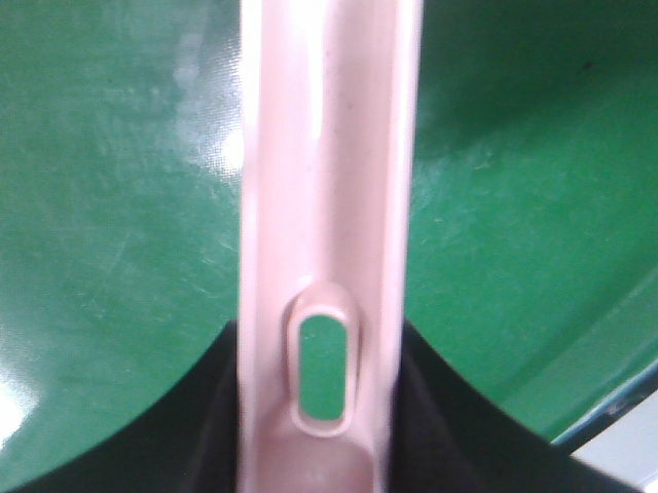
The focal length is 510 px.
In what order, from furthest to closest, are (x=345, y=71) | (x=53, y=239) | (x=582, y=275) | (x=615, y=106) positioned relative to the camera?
1. (x=53, y=239)
2. (x=582, y=275)
3. (x=615, y=106)
4. (x=345, y=71)

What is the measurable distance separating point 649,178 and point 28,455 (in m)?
0.376

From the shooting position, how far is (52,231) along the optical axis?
0.751 ft

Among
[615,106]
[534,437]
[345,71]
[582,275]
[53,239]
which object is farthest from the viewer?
[53,239]

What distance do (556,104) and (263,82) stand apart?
110mm

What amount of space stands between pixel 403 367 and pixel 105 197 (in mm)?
166

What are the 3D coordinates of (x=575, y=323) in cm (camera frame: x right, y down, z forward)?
(10.6, 4.0, 20.7)

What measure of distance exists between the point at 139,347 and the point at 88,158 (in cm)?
10.3

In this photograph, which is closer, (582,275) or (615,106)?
(615,106)

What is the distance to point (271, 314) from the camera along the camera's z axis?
0.106 metres

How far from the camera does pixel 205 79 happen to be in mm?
180

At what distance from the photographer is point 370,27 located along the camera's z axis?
10.3 cm

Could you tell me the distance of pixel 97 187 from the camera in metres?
0.213

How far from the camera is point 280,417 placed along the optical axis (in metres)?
0.076

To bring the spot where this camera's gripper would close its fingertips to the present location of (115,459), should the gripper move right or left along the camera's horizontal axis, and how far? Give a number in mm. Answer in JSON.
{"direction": "left", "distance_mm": 25}

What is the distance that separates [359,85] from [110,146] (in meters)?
0.132

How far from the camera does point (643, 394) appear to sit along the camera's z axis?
210mm

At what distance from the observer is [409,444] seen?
69mm

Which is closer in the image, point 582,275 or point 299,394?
point 299,394

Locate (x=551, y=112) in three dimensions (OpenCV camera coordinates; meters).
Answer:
(0.079, -0.037, 0.168)

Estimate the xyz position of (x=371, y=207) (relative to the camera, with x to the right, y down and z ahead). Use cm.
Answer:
(1.2, -0.4, 10.5)

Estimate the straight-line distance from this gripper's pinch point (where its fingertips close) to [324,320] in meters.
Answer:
0.097

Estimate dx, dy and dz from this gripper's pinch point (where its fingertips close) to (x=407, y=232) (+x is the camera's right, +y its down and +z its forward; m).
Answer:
(0.037, -0.027, 0.078)

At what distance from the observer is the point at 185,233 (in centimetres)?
21.8

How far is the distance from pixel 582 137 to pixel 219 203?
135mm

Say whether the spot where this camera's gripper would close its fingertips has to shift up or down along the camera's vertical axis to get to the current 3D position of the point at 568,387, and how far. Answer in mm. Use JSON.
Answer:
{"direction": "down", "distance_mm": 41}

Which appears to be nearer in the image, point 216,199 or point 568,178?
point 568,178
